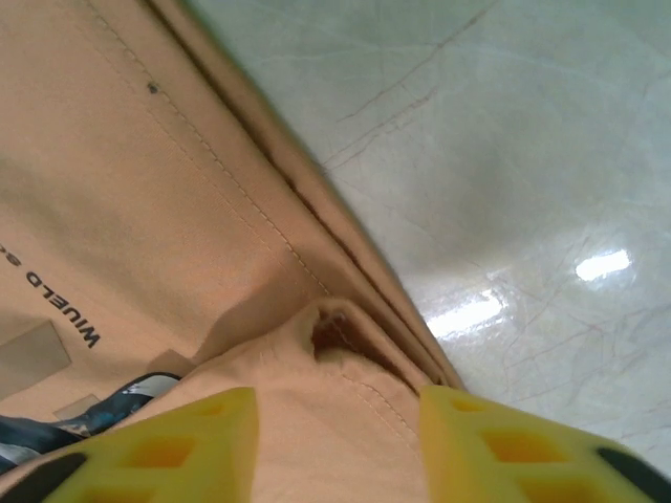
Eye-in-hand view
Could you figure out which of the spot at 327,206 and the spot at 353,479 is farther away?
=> The spot at 353,479
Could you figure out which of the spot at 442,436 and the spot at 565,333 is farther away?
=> The spot at 565,333
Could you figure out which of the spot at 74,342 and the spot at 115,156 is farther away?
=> The spot at 74,342
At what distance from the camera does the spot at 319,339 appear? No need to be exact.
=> 119 millimetres
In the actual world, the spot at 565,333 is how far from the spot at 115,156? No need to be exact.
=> 131 millimetres
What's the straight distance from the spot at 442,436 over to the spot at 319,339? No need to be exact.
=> 51 millimetres
